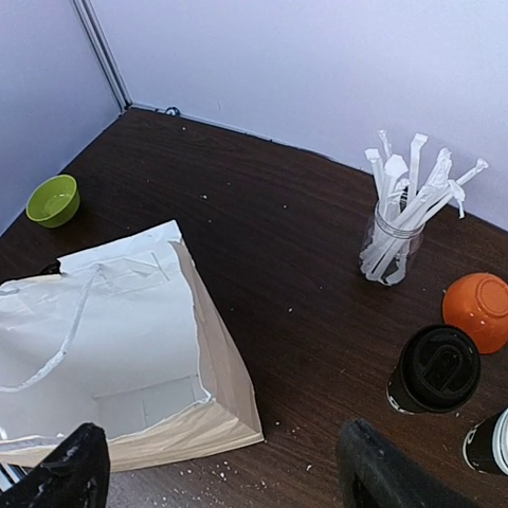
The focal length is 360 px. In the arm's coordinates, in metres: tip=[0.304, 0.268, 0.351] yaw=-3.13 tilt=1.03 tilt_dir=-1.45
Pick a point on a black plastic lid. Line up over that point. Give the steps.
Black plastic lid: at (440, 359)
Going straight down, the gripper lands at: (272, 463)
Gap right in the picture ~ 0.172 m
Gap up in the picture ~ 0.069 m
Picture right, in the arm's axes = (cos(yaw), sin(yaw)) = (cos(-3.13), sin(-3.13)) = (-1.000, -0.012)
Picture up, in the arm's axes = (-sin(yaw), cos(yaw)) = (0.012, -1.000)
Move = gap right * picture right + gap up * picture up = 0.172 * (-1.000, -0.012) + 0.069 * (0.012, -1.000) = (-0.171, -0.071) m
Target = tip + move = (0.304, 0.268) + (-0.171, -0.071) = (0.133, 0.197) m
Length of the move = sqrt((-0.171)**2 + (-0.071)**2) = 0.185 m
Lined up to begin with (within 0.02 m)? 0.185 >= 0.02, so no
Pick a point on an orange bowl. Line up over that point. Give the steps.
Orange bowl: at (478, 304)
Going straight down, the gripper lands at: (272, 463)
Gap right in the picture ~ 0.278 m
Gap up in the picture ~ 0.144 m
Picture right, in the arm's axes = (cos(yaw), sin(yaw)) = (cos(-3.13), sin(-3.13)) = (-1.000, -0.012)
Picture up, in the arm's axes = (-sin(yaw), cos(yaw)) = (0.012, -1.000)
Move = gap right * picture right + gap up * picture up = 0.278 * (-1.000, -0.012) + 0.144 * (0.012, -1.000) = (-0.276, -0.147) m
Target = tip + move = (0.304, 0.268) + (-0.276, -0.147) = (0.028, 0.121) m
Length of the move = sqrt((-0.276)**2 + (-0.147)**2) = 0.313 m
Lined up to begin with (within 0.02 m)? 0.313 >= 0.02, so no
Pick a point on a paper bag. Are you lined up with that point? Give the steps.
Paper bag: at (116, 343)
Going straight down, the gripper lands at: (272, 463)
Gap right in the picture ~ -0.140 m
Gap up in the picture ~ 0.113 m
Picture right, in the arm's axes = (cos(yaw), sin(yaw)) = (cos(-3.13), sin(-3.13)) = (-1.000, -0.012)
Picture up, in the arm's axes = (-sin(yaw), cos(yaw)) = (0.012, -1.000)
Move = gap right * picture right + gap up * picture up = -0.140 * (-1.000, -0.012) + 0.113 * (0.012, -1.000) = (0.141, -0.111) m
Target = tip + move = (0.304, 0.268) + (0.141, -0.111) = (0.445, 0.157) m
Length of the move = sqrt(0.141**2 + (-0.111)**2) = 0.179 m
Lined up (within 0.02 m)? 0.179 >= 0.02, so no
